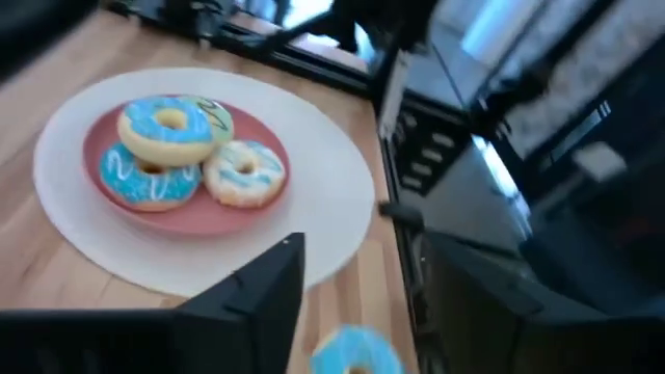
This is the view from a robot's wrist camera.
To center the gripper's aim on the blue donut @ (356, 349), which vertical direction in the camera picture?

Down.

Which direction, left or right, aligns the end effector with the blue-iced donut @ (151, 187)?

Left.

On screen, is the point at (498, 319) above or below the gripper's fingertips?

Below.

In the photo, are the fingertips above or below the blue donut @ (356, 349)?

Above.

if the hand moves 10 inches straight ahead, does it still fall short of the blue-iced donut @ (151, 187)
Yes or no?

No.

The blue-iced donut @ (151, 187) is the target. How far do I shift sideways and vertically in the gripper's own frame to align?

Left 6.8 inches, then down 1.7 inches.

